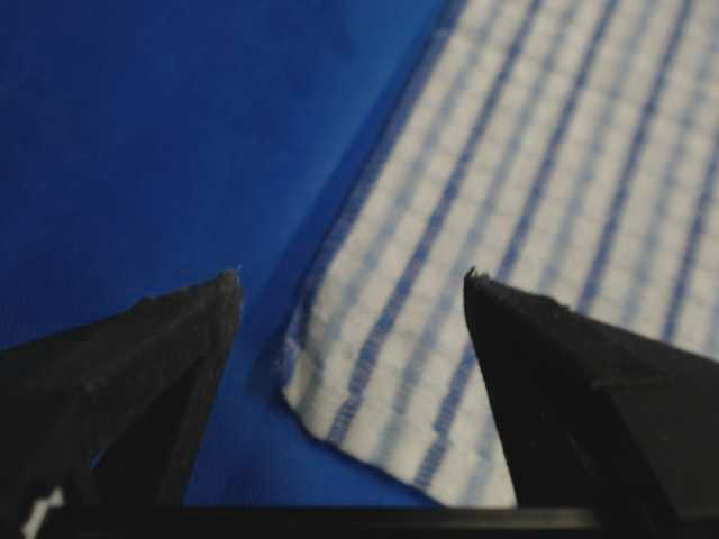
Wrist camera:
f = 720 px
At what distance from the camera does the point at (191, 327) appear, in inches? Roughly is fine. roughly 5 inches
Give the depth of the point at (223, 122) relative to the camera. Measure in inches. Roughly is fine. roughly 10 inches
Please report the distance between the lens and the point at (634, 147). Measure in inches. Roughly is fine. roughly 10 inches
